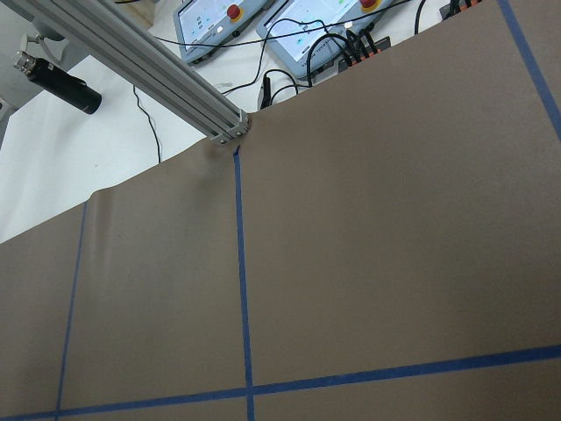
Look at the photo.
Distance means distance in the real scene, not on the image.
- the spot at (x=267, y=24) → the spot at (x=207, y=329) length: 60.6 centimeters.
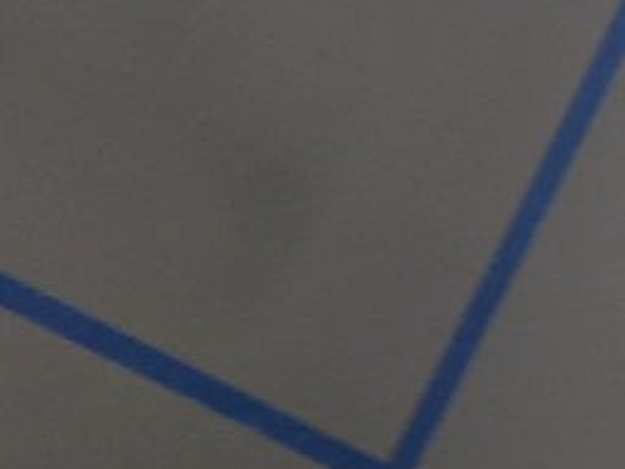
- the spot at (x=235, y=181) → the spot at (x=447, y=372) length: 9.6 centimeters.
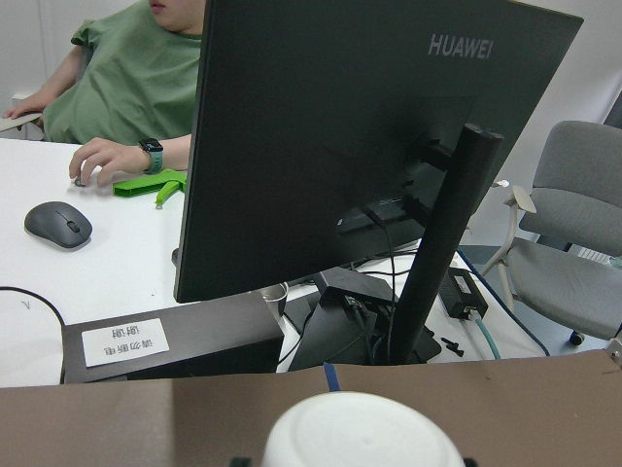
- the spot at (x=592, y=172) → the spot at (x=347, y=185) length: 148.2 centimeters.
